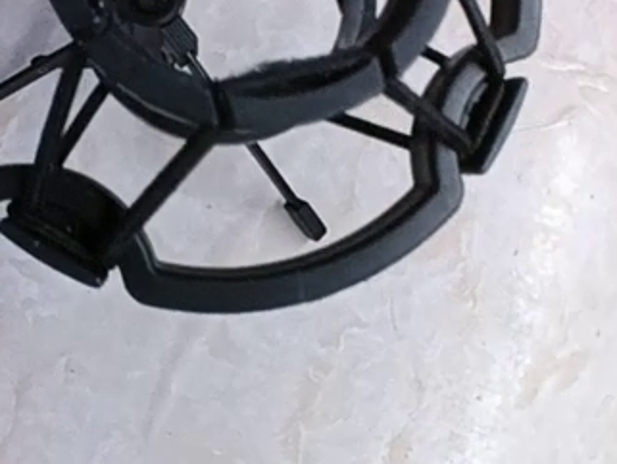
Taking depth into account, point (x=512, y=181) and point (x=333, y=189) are 96 millimeters apart.
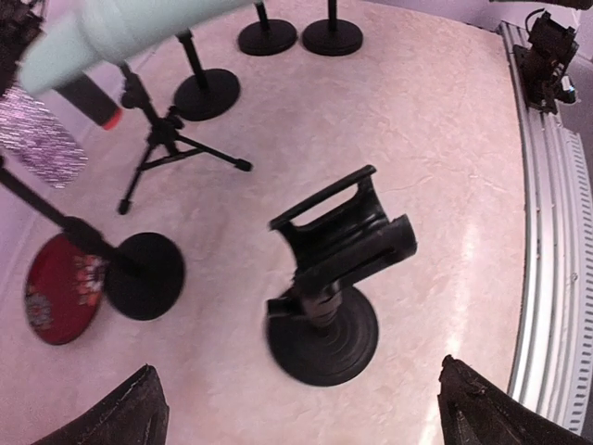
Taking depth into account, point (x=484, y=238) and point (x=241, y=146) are 341 millimeters apart.
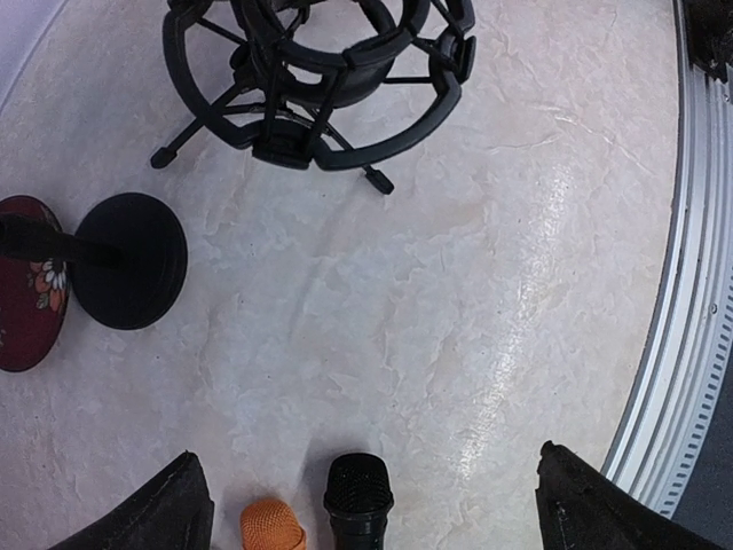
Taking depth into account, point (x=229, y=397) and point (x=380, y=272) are 149 millimeters apart.
